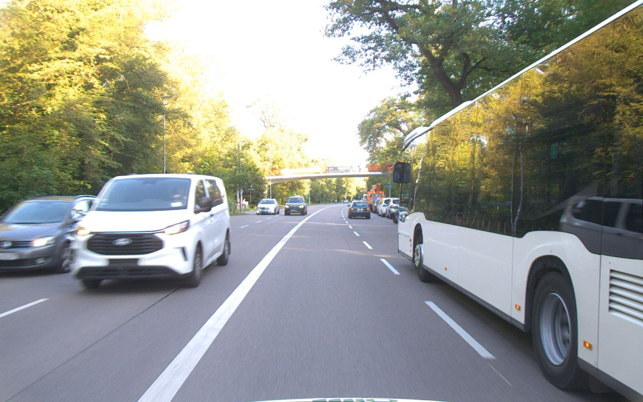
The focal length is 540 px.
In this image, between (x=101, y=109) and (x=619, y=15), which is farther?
(x=101, y=109)

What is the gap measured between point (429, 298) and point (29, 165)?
24571 millimetres

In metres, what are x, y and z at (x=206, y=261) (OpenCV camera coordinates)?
(-2.23, 1.13, 10.01)

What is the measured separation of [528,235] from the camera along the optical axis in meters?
5.38

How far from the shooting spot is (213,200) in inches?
412

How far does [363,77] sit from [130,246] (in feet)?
62.6

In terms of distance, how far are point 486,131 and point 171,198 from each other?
7320mm

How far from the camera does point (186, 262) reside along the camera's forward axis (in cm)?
948

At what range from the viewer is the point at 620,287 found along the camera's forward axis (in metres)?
3.66

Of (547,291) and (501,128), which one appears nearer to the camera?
(547,291)

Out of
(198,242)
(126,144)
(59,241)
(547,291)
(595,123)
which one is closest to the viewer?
(547,291)

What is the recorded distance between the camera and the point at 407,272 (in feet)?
38.3

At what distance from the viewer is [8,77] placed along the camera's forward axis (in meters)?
26.8

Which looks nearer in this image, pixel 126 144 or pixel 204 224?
pixel 204 224

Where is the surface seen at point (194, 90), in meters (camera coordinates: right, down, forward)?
(-11.01, -8.51, 44.95)

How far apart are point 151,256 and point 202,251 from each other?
890 mm

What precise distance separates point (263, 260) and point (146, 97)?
2250 cm

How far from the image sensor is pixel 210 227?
1033 cm

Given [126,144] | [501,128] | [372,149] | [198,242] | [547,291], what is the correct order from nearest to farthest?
[547,291]
[501,128]
[198,242]
[126,144]
[372,149]

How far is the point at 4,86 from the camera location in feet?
90.3

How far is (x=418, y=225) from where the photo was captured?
419 inches

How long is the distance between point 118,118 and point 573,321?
32.3 metres

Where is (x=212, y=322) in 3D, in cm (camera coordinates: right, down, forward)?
(-142, 148, 672)
